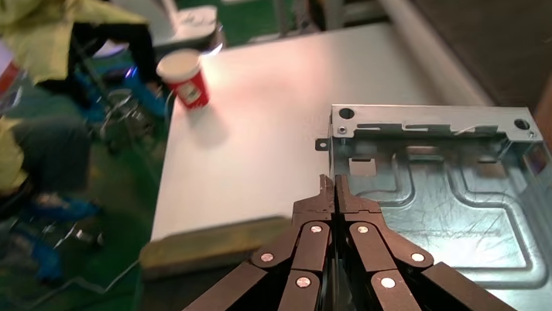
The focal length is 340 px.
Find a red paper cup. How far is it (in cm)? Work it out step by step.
Location: (180, 65)
Edges: (176, 50), (187, 108)
Size in pixels = √((187 - 176)² + (108 - 50)²) = 59 px
True size ≈ 12.4 cm
Depth = focal length · true size / size in pixels = 340 · 12.4 / 59 = 71.5 cm
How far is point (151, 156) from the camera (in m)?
1.89
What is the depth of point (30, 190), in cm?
125.1
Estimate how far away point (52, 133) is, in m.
1.25
